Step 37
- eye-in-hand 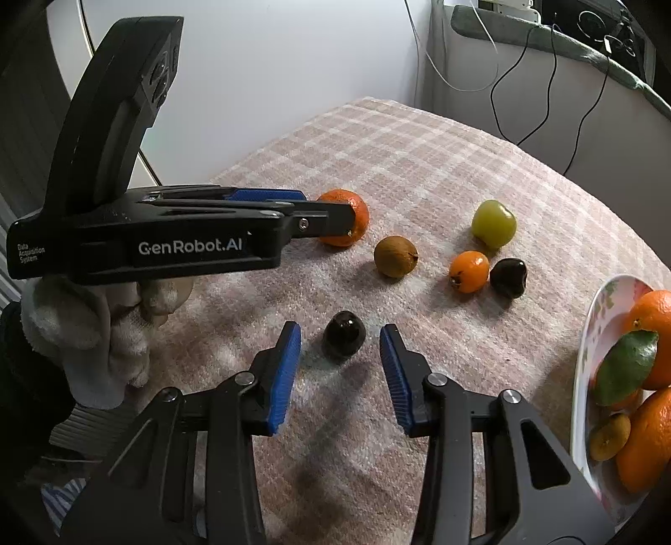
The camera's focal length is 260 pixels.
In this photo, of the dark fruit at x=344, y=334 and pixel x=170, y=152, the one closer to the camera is the dark fruit at x=344, y=334.
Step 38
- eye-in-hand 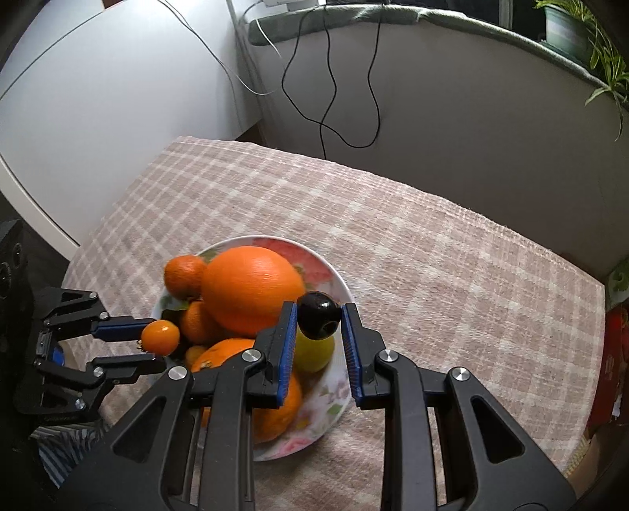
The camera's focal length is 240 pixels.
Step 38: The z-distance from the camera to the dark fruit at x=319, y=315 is 11.6cm.
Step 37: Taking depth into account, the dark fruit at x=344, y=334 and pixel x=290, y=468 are 7.8cm apart.
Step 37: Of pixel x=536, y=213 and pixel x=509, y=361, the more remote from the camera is pixel x=536, y=213.
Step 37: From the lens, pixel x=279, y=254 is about 8.8cm away.
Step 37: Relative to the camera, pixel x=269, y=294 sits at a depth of 16.4cm.
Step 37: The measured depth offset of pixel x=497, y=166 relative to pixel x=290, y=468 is 12.1cm.
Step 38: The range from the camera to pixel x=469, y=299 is 17.4cm.
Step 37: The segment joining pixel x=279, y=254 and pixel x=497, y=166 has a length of 25.1cm.
